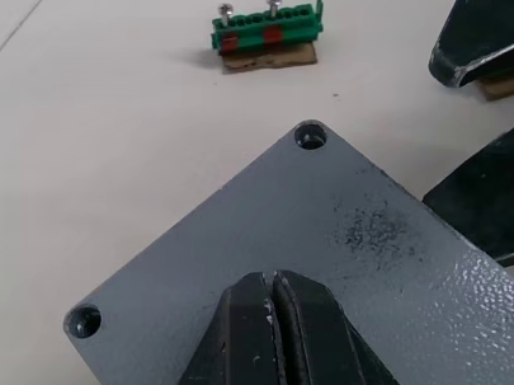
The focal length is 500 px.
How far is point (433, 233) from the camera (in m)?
0.107
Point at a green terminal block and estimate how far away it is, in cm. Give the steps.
Position in the image: (291, 24)
Edge pixels: (215, 30), (321, 23)
Apparent size = √((321 − 215)² + (30 − 23)²) = 106 px
True size ≈ 4.6 cm
Distance = focal length × true size / apparent size = 500 × 4.6 / 106 = 21.7 cm
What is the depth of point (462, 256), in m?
0.104
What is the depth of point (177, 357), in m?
0.101
